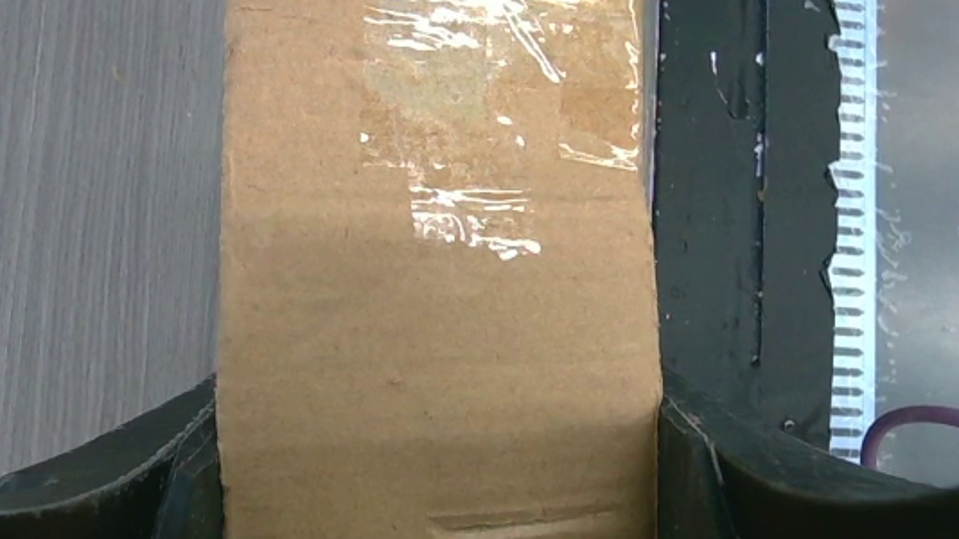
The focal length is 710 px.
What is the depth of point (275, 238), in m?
0.09
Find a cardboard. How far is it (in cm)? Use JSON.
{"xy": [439, 376], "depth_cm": 9.5}
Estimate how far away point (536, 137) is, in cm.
10.1
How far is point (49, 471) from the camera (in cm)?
8.1
